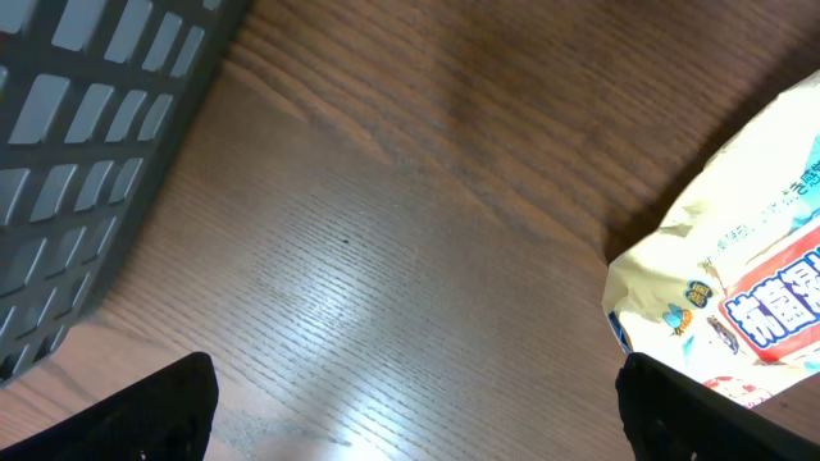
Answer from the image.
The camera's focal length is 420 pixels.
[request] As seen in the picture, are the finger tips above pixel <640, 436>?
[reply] yes
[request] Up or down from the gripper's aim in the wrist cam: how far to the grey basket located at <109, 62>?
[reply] up 6.2 centimeters
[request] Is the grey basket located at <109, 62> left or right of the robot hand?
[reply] left
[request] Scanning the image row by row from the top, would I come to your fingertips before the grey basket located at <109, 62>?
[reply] no
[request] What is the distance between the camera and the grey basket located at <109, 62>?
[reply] about 15.2 centimeters
